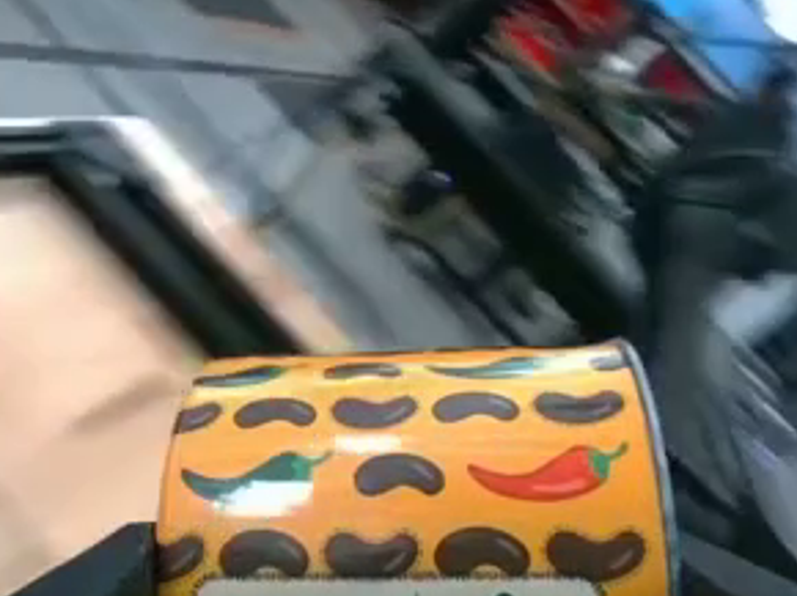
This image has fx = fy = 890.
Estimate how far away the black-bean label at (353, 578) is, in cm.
9.3
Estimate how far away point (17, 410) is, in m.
0.375
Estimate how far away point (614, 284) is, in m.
0.785
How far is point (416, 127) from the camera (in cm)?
86.3
